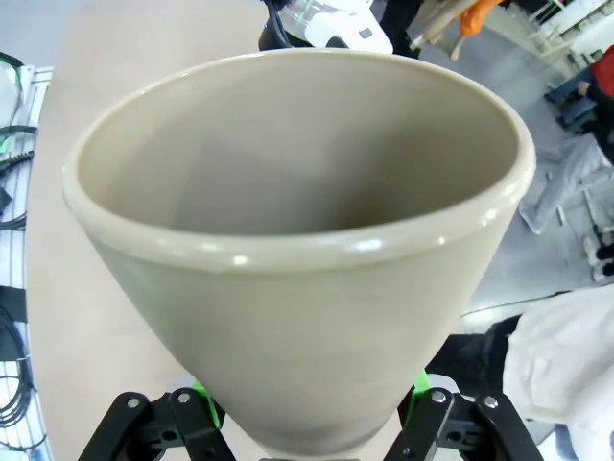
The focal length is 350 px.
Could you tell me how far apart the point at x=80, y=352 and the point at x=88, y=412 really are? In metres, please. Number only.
0.082

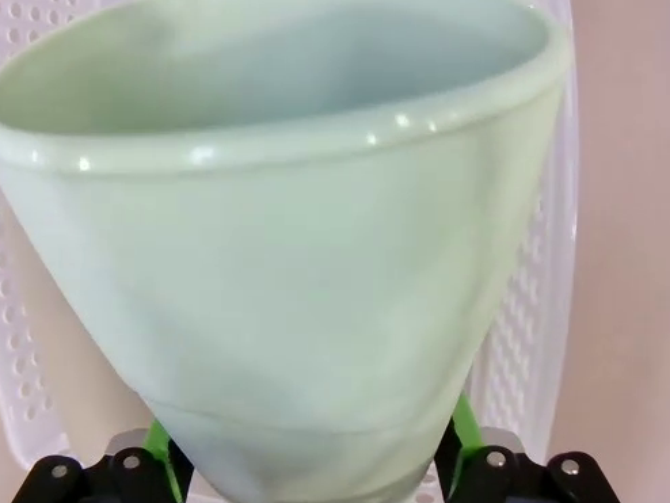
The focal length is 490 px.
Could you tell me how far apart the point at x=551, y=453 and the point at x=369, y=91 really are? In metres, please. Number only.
0.184

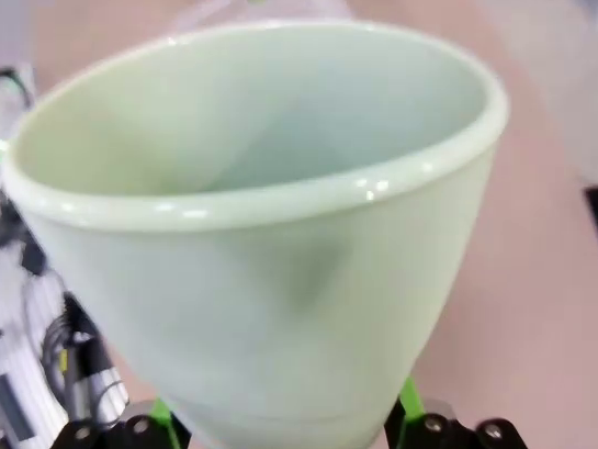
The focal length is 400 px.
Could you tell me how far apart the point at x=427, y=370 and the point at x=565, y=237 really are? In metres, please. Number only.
0.211

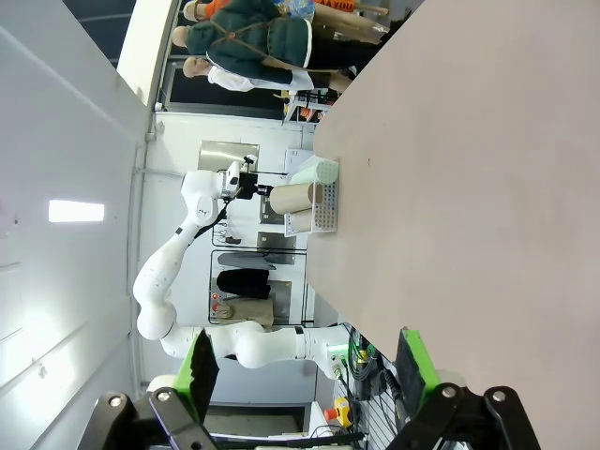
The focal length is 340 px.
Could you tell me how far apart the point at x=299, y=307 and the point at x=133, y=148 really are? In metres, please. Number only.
2.850

